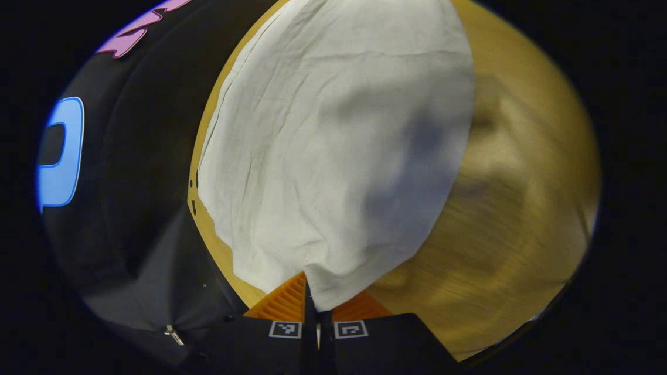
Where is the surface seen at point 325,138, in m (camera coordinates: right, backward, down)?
(-0.005, -0.131, -0.040)

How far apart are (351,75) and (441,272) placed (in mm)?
159

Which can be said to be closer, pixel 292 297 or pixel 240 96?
pixel 292 297

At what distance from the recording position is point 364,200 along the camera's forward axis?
0.376ft

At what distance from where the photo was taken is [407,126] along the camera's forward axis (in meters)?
0.095

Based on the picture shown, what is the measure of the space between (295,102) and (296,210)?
0.110m

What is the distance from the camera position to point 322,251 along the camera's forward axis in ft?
0.432

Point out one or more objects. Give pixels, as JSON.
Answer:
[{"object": "wooden table", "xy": [529, 208]}]

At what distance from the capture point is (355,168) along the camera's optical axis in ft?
0.386

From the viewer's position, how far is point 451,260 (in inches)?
3.42

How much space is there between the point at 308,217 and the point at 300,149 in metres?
0.063

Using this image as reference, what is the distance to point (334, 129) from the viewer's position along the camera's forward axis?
0.125 metres

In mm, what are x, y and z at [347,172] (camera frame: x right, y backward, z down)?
(9, -121, -11)

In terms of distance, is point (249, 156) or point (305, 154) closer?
point (305, 154)

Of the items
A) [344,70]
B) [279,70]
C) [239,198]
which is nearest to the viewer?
[344,70]

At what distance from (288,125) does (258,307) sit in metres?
0.162

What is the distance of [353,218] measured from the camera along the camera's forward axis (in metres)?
0.118

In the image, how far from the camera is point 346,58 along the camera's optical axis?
11.3 cm
